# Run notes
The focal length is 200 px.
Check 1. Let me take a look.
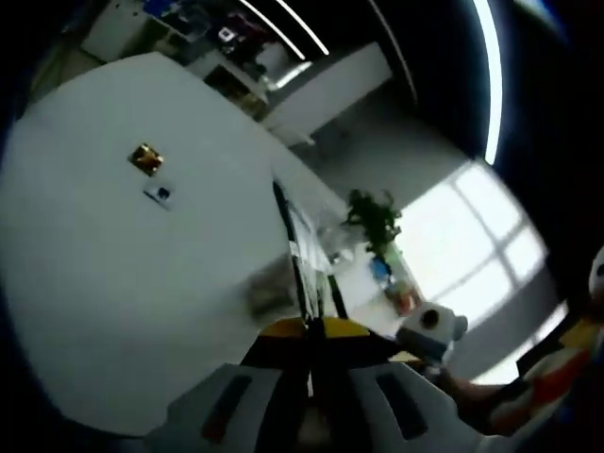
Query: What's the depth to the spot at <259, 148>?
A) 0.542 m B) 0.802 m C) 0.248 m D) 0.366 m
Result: B
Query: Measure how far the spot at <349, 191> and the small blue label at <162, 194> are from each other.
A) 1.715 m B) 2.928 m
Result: B
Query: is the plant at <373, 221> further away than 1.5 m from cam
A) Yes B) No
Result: B
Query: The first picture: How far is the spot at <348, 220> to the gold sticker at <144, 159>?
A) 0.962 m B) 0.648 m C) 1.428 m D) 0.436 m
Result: A
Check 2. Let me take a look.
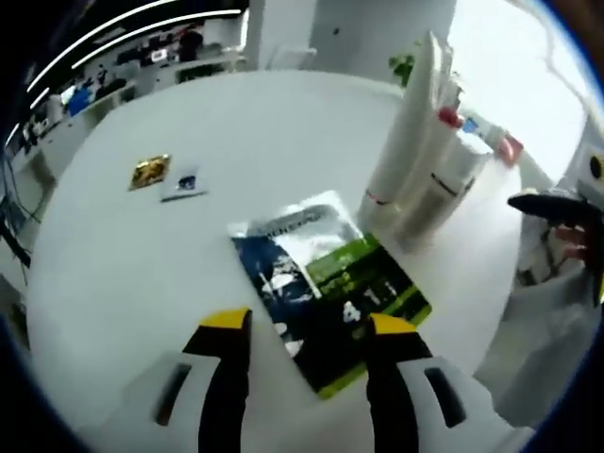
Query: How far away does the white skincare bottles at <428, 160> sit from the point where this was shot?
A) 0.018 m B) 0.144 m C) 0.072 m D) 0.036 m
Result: B
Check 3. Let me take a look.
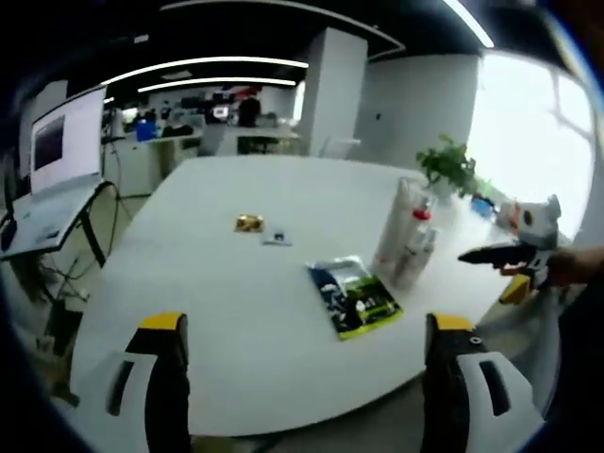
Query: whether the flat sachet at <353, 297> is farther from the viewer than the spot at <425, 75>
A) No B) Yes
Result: A
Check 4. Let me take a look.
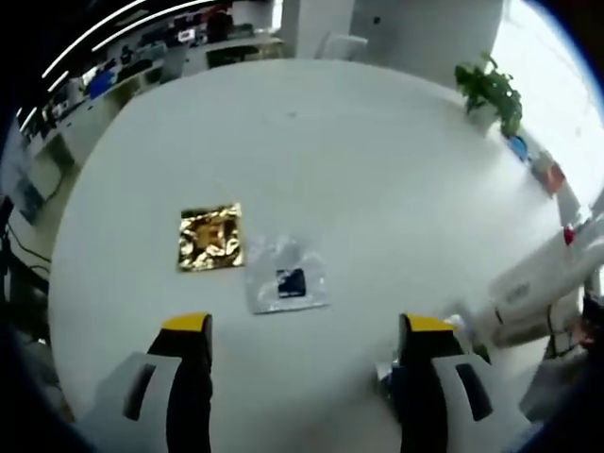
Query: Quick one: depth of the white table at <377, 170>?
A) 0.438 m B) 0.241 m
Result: B
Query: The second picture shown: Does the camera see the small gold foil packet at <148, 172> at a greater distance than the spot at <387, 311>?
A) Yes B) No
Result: A
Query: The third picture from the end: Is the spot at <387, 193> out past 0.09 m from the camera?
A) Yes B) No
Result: A
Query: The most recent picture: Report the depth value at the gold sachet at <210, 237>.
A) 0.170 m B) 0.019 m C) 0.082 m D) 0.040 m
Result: A
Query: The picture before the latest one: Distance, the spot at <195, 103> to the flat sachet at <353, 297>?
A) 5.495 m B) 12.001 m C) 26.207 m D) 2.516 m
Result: A
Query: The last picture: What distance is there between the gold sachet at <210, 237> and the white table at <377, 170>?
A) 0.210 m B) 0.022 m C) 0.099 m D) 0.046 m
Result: A
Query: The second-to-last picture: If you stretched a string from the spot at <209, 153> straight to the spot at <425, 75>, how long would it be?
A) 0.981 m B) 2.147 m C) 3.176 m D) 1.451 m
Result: C
